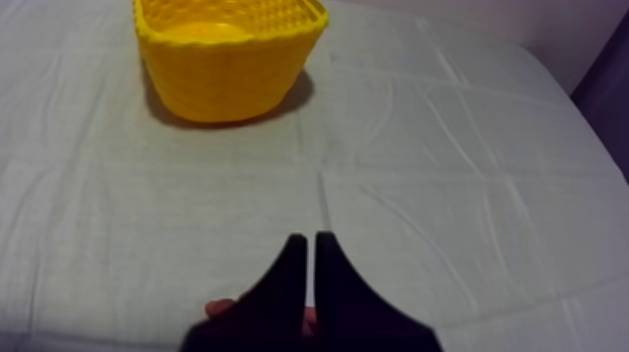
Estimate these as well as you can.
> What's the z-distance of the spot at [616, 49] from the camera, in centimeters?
Looks like 71.2 cm.
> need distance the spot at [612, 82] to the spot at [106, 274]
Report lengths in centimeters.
~110.8 cm
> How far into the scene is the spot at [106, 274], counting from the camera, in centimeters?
Around 24.1 cm.
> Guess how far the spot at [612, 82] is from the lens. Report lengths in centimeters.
Estimated at 74.5 cm.
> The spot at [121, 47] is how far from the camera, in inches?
The camera is 15.7 in from the spot at [121, 47].
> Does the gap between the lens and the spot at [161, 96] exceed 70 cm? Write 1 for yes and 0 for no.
0
